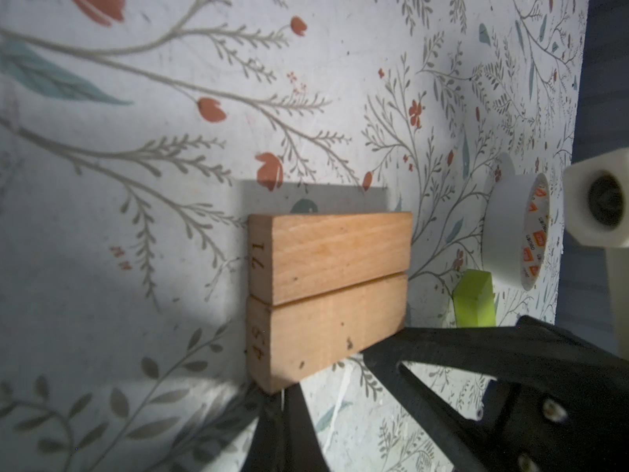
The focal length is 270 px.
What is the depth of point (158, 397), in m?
0.073
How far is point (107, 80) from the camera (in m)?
0.060
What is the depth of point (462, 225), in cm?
18.7
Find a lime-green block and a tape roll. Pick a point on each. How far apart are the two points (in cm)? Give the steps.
Lime-green block: at (472, 295), depth ≈ 17.9 cm
Tape roll: at (514, 230), depth ≈ 19.6 cm
Difference across the image ≈ 6.0 cm
Depth difference = 19.6 − 17.9 = 1.7 cm
Total distance = √(difference across the image² + depth difference²) = √(6.0² + 1.7²) = 6.2 cm
